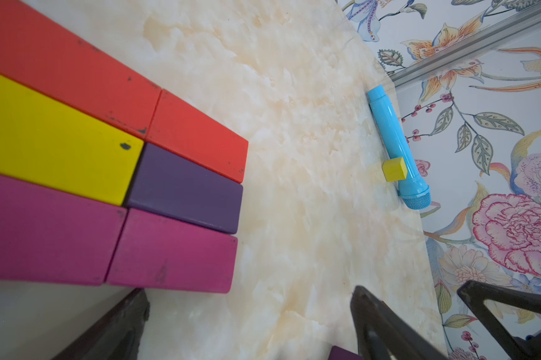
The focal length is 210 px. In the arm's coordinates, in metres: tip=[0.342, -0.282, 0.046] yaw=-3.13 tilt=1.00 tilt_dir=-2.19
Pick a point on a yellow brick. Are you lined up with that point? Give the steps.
Yellow brick: pixel (22, 136)
Spot straight below the gripper: (224, 291)
Error right in the picture ≈ -0.085 m
Error up in the picture ≈ 0.056 m
Picture right, in the arm's axes = (cos(yaw), sin(yaw)) = (cos(-3.13), sin(-3.13)) = (-1.000, -0.012)
Picture up, in the arm's axes = (-sin(yaw), cos(yaw)) = (0.012, -1.000)
Move = error right × picture right + error up × picture up = -0.085 × (-1.000, -0.012) + 0.056 × (0.012, -1.000) = (0.086, -0.055) m
Target = tip + move = (0.342, -0.282) + (0.086, -0.055) = (0.428, -0.337) m
Length of the move = √(0.086² + (-0.055)²) = 0.102 m
Lined up (within 0.02 m)? 0.102 ≥ 0.02, so no
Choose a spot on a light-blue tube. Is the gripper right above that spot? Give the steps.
Light-blue tube: pixel (413, 189)
Spot straight below the gripper: (224, 291)
Error right in the picture ≈ 0.406 m
Error up in the picture ≈ 0.115 m
Picture right, in the arm's axes = (cos(yaw), sin(yaw)) = (cos(-3.13), sin(-3.13)) = (-1.000, -0.012)
Picture up, in the arm's axes = (-sin(yaw), cos(yaw)) = (0.012, -1.000)
Move = error right × picture right + error up × picture up = 0.406 × (-1.000, -0.012) + 0.115 × (0.012, -1.000) = (-0.405, -0.120) m
Target = tip + move = (0.342, -0.282) + (-0.405, -0.120) = (-0.063, -0.402) m
Length of the move = √((-0.405)² + (-0.120)²) = 0.422 m
Lined up (within 0.02 m)? 0.422 ≥ 0.02, so no
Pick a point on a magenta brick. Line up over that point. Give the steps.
Magenta brick: pixel (169, 254)
Spot straight below the gripper: (224, 291)
Error right in the picture ≈ -0.031 m
Error up in the picture ≈ 0.018 m
Picture right, in the arm's axes = (cos(yaw), sin(yaw)) = (cos(-3.13), sin(-3.13)) = (-1.000, -0.012)
Picture up, in the arm's axes = (-sin(yaw), cos(yaw)) = (0.012, -1.000)
Move = error right × picture right + error up × picture up = -0.031 × (-1.000, -0.012) + 0.018 × (0.012, -1.000) = (0.031, -0.018) m
Target = tip + move = (0.342, -0.282) + (0.031, -0.018) = (0.373, -0.300) m
Length of the move = √(0.031² + (-0.018)²) = 0.036 m
Lined up before the move (within 0.02 m)? 0.036 ≥ 0.02, so no
